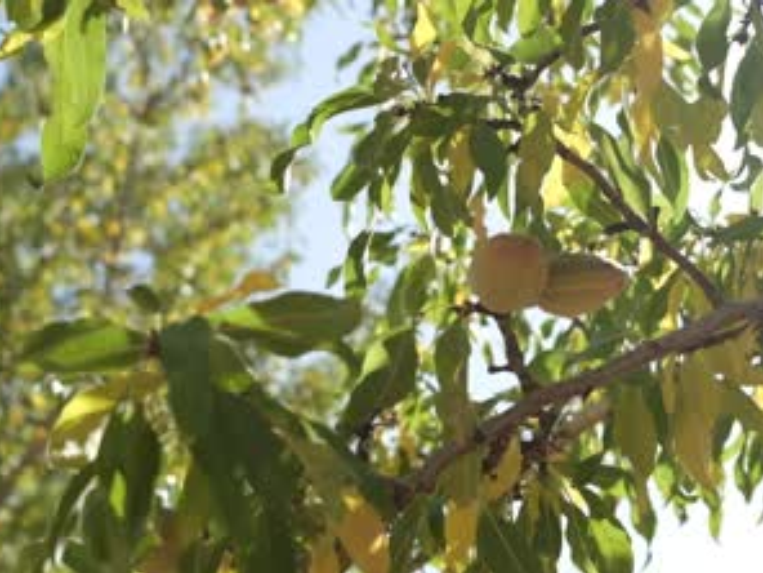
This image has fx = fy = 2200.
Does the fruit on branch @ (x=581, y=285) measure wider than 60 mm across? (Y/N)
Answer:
N
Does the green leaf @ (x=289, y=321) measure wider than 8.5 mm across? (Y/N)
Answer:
Y
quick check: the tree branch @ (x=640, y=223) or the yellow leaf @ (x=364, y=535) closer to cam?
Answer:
the yellow leaf
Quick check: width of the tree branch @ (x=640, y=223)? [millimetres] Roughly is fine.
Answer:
around 7 mm
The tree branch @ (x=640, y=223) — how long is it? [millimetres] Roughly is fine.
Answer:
around 104 mm
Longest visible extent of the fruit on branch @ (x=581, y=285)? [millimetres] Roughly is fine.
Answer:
around 39 mm
